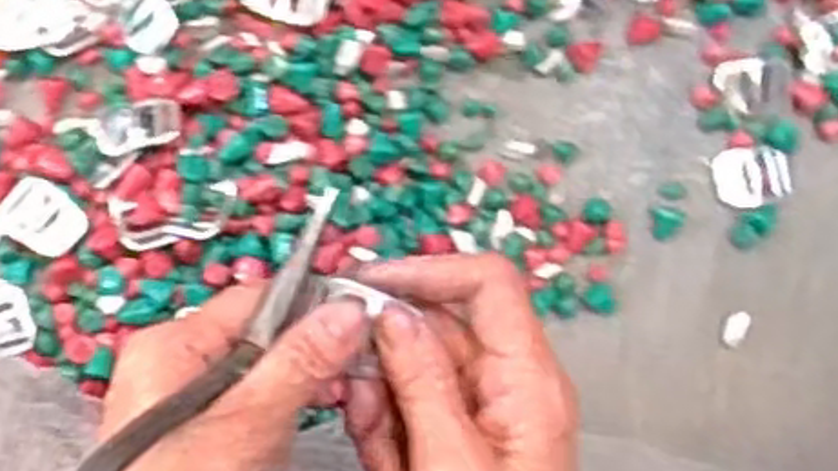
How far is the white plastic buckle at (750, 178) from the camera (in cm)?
53.8
